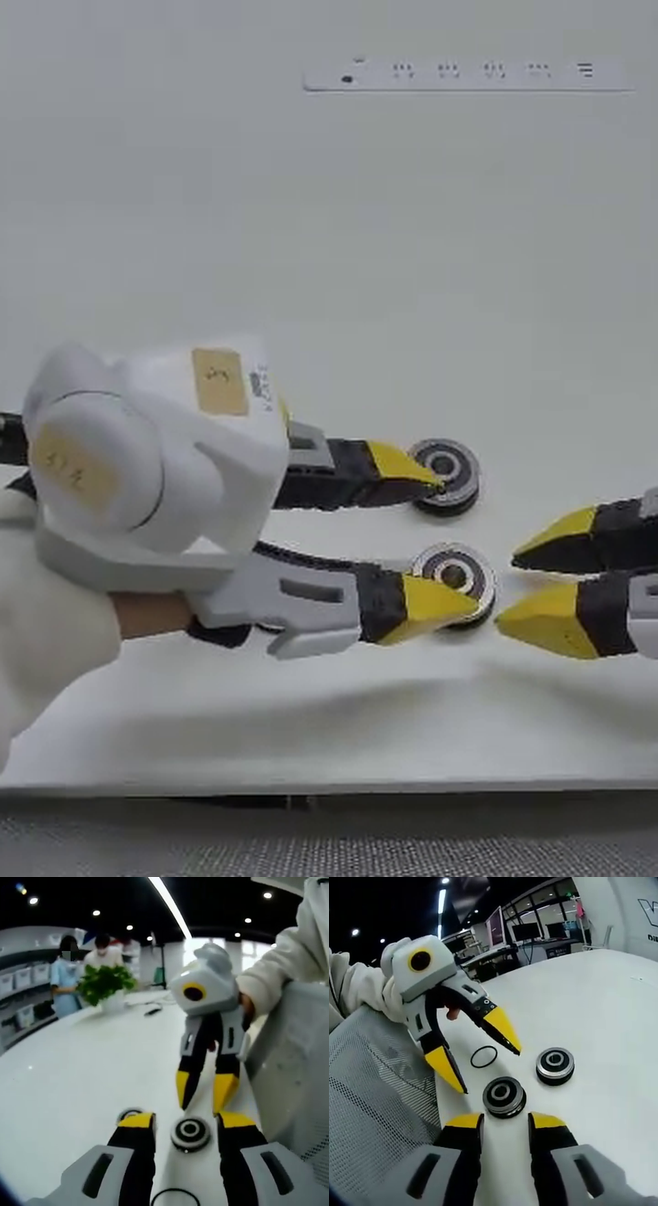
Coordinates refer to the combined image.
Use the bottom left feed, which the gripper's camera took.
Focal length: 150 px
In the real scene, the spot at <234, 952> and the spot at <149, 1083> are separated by 5.39 m, point to point.
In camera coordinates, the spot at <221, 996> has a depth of 0.15 m.
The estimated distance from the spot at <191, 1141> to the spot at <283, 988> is 0.30 m.
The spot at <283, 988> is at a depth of 0.20 m.
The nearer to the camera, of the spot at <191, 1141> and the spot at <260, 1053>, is the spot at <191, 1141>.
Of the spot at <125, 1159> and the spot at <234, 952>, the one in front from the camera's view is the spot at <125, 1159>.
